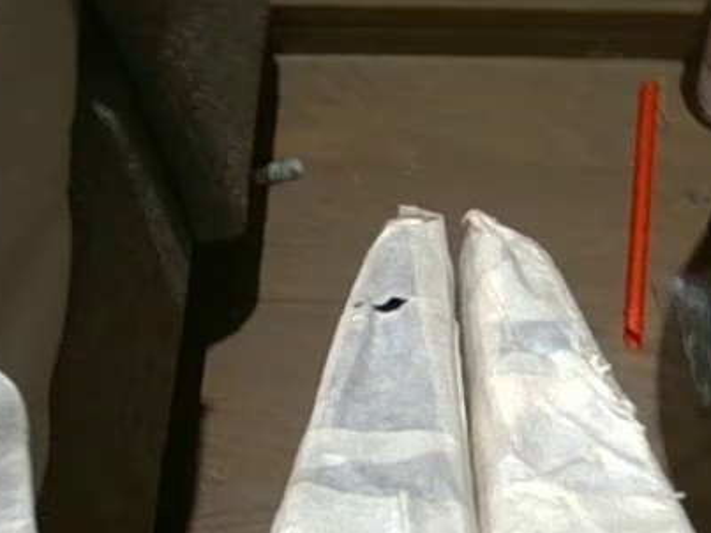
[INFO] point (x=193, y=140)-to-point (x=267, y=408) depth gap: 18.7 centimeters.
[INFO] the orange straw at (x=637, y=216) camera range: 88.0 centimeters.
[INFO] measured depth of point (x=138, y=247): 59.8 centimeters.
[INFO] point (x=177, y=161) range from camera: 64.7 centimeters.
